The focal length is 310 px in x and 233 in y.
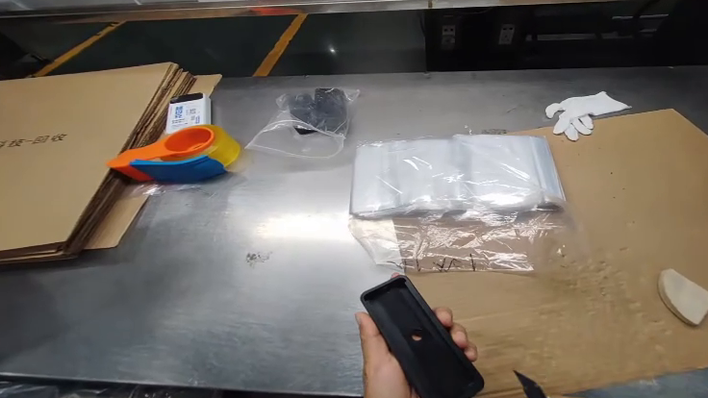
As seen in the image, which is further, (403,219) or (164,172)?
(164,172)

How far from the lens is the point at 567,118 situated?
1.501ft

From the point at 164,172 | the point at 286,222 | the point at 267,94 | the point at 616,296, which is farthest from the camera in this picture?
the point at 267,94

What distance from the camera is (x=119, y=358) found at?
0.452m

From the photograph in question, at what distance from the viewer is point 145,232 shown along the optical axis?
54.6cm

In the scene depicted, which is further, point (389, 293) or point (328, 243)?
point (328, 243)

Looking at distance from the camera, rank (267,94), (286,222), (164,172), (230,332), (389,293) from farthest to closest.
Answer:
1. (267,94)
2. (164,172)
3. (286,222)
4. (230,332)
5. (389,293)

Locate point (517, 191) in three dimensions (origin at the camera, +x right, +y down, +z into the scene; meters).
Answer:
(0.222, -0.013, 0.379)

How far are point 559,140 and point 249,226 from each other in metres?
0.528

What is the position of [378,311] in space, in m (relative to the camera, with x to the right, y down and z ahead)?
(0.025, 0.131, 0.286)

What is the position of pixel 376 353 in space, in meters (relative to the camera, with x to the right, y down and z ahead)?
(0.020, 0.156, 0.252)

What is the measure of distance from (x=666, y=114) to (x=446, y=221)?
472mm

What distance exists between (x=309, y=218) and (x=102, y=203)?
0.336m

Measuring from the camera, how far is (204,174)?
565mm

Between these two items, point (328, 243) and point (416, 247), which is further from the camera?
point (328, 243)

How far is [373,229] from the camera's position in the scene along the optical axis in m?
0.444

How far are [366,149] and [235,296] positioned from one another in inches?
12.88

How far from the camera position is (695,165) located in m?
0.368

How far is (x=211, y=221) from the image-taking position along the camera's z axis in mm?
526

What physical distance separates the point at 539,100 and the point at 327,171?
0.433 metres

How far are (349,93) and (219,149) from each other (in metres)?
0.278

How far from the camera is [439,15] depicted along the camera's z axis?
0.680 m

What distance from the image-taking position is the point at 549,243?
37.0 cm
